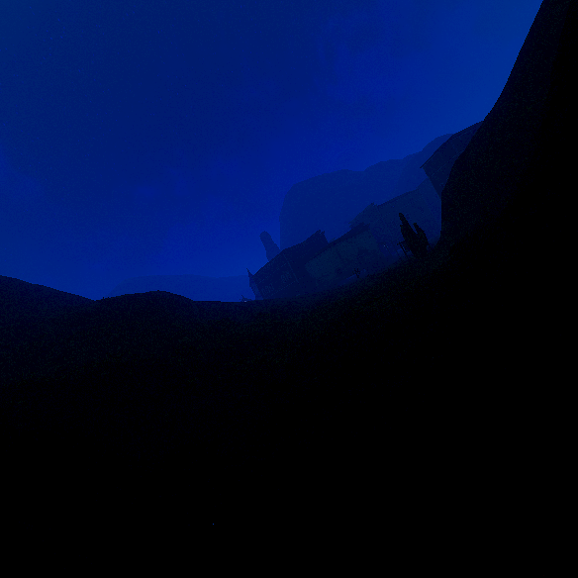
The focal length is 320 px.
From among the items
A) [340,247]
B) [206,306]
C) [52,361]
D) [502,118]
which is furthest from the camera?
[340,247]

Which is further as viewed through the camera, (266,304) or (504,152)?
(266,304)

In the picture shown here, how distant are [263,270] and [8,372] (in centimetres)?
5375

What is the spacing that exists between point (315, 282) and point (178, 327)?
131 ft

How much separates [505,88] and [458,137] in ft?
86.0

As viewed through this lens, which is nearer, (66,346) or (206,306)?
(66,346)

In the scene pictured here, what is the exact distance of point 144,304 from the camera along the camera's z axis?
28.5m

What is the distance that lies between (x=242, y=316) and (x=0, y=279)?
90.4 ft

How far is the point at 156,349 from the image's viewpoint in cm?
1935

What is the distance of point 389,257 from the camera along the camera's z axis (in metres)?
60.2

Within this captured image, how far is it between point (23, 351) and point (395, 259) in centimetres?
4943

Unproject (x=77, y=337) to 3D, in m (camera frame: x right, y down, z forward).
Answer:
(-14.87, 3.42, 22.36)

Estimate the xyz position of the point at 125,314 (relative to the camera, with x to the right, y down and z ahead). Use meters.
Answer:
(-13.38, 2.03, 25.91)

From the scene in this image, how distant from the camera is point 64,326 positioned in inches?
981

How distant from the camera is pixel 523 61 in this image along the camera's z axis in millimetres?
16540

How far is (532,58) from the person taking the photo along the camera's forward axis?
624 inches

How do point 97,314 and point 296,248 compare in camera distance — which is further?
point 296,248

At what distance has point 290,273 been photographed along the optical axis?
63527 mm

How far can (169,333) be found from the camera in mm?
23806

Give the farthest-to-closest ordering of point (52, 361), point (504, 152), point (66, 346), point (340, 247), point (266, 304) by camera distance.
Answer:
1. point (340, 247)
2. point (266, 304)
3. point (66, 346)
4. point (52, 361)
5. point (504, 152)

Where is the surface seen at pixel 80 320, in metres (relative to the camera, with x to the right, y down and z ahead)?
(-17.01, 2.51, 25.90)

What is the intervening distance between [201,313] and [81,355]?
16.6m

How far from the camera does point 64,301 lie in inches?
1417
